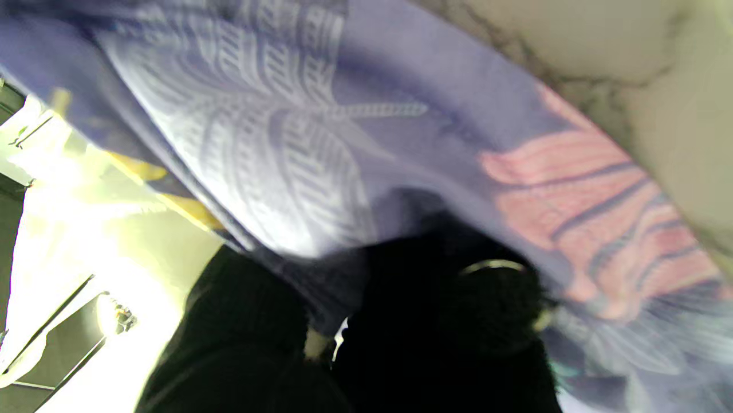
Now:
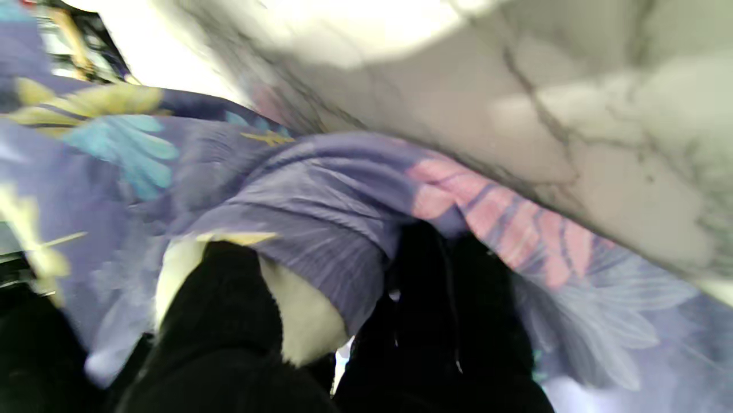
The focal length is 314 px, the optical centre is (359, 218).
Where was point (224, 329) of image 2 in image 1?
on the gripper
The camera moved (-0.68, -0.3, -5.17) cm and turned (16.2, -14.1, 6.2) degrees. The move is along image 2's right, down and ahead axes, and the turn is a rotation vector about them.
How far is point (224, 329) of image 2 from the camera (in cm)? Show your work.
Same point in image 1: it moves with the camera, so can't triangulate
Depth ≈ 6.1 cm
